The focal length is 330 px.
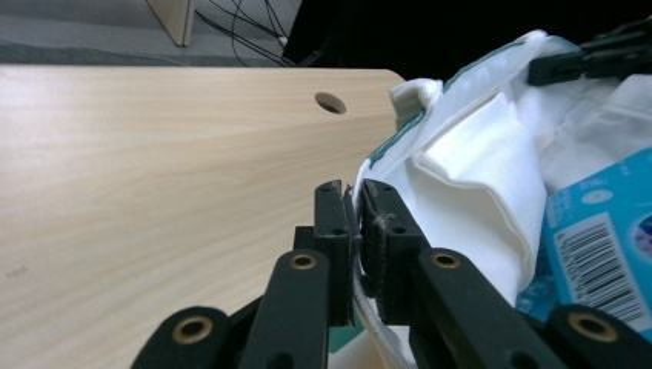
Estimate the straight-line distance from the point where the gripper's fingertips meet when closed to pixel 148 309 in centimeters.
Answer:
17.1

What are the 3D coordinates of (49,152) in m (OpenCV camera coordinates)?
(-0.209, -0.023, 0.251)

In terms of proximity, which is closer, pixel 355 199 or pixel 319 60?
pixel 355 199

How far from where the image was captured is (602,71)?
10.57 inches

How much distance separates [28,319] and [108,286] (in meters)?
0.04

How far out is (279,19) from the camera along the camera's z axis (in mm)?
1919

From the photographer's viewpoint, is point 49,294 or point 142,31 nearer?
point 49,294

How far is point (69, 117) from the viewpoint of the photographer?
0.28 meters

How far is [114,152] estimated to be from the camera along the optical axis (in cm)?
27.5

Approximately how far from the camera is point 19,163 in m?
0.24

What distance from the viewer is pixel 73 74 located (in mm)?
315

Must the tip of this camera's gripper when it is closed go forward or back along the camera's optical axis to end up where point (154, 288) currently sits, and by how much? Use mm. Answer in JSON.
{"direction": "forward", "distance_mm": 105}

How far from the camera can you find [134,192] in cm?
25.7

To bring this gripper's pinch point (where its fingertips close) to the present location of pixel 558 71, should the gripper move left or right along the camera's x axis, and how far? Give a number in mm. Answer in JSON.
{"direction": "right", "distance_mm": 184}

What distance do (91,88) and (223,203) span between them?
17.3cm

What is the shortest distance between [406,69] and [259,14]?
1121 millimetres

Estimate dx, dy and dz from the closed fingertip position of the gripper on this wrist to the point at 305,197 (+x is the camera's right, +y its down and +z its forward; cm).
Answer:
(-3.0, 0.7, 22.3)

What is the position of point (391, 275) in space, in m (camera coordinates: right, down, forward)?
(0.016, 0.022, 0.079)

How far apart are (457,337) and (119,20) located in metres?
1.90

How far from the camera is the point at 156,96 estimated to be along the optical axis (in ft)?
1.12

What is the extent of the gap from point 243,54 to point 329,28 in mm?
560

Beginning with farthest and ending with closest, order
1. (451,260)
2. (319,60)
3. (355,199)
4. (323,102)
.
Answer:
(319,60)
(323,102)
(355,199)
(451,260)

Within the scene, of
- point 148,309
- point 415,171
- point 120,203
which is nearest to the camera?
point 415,171

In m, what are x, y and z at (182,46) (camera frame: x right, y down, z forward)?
(-0.672, -0.647, 1.566)

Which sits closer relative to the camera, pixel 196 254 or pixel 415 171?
pixel 415 171

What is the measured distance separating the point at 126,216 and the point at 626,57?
1.317ft

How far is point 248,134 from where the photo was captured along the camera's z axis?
36.1cm
